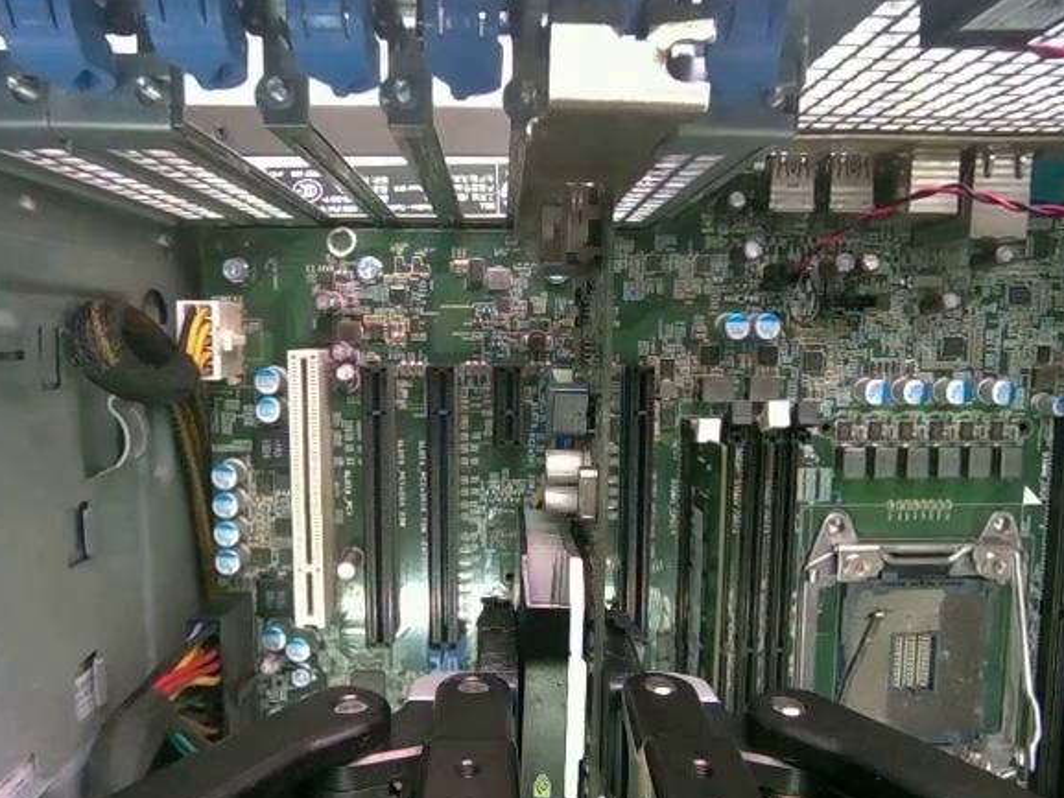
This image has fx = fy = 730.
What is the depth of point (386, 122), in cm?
12.6
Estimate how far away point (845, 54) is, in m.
0.14
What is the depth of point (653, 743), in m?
0.09
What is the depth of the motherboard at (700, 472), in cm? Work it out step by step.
Actual size ≈ 27.4 cm
Endpoints: (213, 436), (1048, 499)
Size in pixels = √((1048 - 213)² + (499 - 436)²) = 837 px
Depth = focal length · actual size / size in pixels = 730 · 27.4 / 837 = 23.9 cm
